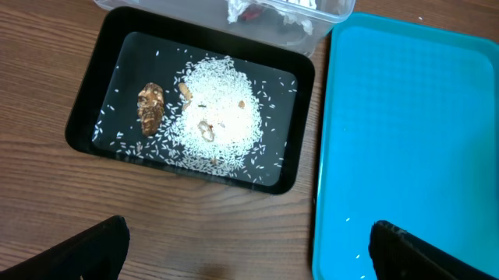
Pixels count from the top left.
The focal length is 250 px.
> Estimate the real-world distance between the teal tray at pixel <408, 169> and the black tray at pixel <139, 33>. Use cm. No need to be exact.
43
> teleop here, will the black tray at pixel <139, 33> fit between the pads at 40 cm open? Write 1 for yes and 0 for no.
1
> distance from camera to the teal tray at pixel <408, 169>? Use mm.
368
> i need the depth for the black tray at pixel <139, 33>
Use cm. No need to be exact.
34
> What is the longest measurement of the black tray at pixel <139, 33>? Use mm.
273
